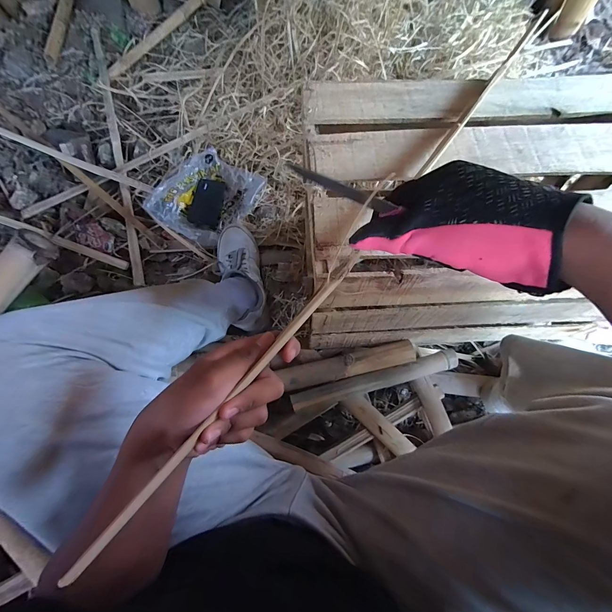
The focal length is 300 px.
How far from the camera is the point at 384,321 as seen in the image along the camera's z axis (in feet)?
1.68

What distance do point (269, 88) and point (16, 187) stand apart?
2.645ft

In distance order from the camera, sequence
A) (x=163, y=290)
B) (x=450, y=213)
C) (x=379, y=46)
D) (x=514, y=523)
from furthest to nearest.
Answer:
1. (x=379, y=46)
2. (x=163, y=290)
3. (x=514, y=523)
4. (x=450, y=213)

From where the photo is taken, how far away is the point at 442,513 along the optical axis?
11.89 inches

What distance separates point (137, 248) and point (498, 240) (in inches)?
34.20

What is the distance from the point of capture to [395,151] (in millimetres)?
422

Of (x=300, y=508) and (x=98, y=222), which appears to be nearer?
(x=300, y=508)

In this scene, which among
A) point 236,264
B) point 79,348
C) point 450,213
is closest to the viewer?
point 450,213

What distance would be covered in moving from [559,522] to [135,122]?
1.25 m

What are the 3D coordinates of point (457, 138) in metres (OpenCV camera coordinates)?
(0.216, -0.239, 0.423)

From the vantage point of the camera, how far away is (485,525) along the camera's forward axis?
26.9cm

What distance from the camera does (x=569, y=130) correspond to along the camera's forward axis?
43.5cm

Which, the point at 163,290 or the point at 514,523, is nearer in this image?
the point at 514,523

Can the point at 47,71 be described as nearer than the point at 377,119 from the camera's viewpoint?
No

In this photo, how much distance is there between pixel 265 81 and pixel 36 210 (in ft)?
2.50

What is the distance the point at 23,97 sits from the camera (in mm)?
942

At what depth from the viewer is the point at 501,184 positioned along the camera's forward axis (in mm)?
195

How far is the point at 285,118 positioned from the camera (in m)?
0.86

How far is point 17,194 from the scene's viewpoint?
2.810ft

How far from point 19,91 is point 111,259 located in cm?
67.8

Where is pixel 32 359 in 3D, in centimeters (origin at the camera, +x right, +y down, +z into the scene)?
(-28.3, 5.6, 30.7)

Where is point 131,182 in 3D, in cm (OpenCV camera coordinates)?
(-50.6, -36.0, 86.1)

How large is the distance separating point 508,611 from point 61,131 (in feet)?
4.53
